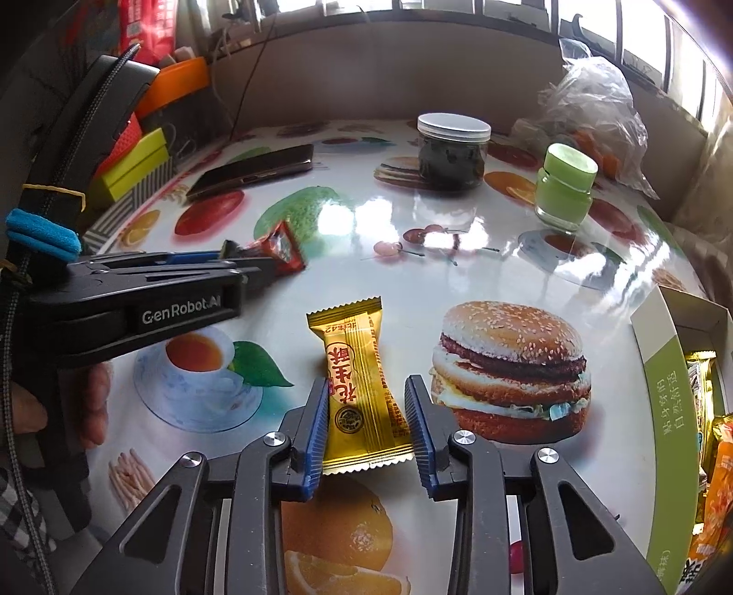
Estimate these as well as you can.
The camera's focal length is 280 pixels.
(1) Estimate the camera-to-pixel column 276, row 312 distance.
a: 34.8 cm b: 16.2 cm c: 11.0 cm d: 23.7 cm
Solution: b
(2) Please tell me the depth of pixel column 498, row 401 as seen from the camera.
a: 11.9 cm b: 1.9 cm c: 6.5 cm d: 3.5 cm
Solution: a
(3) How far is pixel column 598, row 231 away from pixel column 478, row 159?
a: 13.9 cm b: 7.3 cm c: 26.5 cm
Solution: a
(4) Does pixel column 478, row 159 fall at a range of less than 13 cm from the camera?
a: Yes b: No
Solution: b
